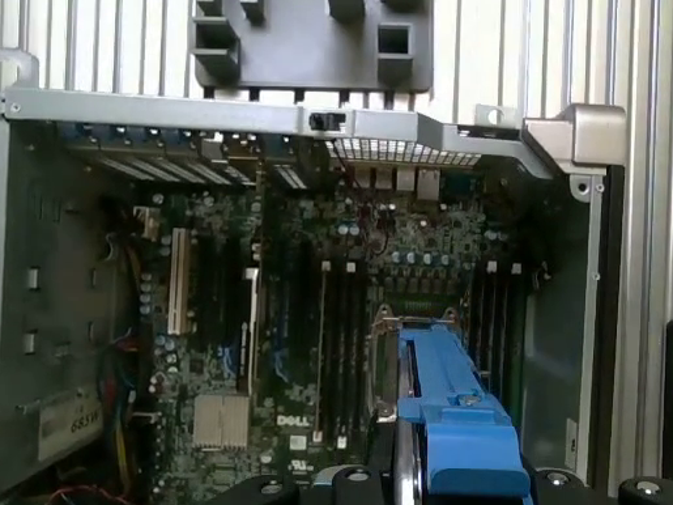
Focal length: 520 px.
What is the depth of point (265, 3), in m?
0.445
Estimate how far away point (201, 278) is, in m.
0.431
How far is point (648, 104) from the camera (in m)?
0.468
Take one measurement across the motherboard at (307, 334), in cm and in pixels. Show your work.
Physical size ≈ 31.1 cm
Endpoints: (153, 355), (522, 306)
Size in the image = √((522 − 153)² + (355 − 306)²) = 372 px
